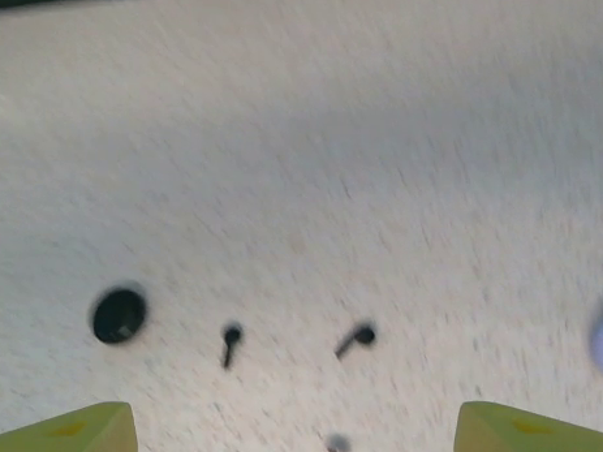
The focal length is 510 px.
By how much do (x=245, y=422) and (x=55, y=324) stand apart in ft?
0.670

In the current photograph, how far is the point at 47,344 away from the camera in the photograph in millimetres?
444

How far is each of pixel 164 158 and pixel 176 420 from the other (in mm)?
244

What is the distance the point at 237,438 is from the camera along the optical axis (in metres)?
0.370

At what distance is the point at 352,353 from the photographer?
1.226 feet

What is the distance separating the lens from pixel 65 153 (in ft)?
1.743

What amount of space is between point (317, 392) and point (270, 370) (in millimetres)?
40

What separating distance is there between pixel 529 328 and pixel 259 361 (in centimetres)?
19.5

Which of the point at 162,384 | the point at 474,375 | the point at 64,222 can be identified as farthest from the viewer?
the point at 64,222

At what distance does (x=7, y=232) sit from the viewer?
50.8 cm

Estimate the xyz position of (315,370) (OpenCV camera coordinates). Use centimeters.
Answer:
(1.0, 10.7, 37.5)

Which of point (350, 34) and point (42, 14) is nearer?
point (350, 34)

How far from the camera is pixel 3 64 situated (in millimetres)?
621

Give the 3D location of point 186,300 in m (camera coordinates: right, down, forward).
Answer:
(-0.097, 0.063, 0.426)

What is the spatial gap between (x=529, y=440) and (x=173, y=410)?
1.187ft

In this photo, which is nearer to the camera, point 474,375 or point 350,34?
point 474,375

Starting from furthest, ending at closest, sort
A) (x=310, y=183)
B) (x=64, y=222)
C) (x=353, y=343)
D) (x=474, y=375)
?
(x=64, y=222)
(x=310, y=183)
(x=353, y=343)
(x=474, y=375)

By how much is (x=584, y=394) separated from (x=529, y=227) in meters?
0.119

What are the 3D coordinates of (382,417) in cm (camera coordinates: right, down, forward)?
(5.6, 13.3, 35.1)

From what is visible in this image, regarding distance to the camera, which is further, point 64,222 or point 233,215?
point 64,222

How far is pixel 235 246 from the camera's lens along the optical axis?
1.426 feet

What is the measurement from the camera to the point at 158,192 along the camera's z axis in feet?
1.572

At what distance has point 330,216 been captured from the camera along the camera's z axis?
423 mm
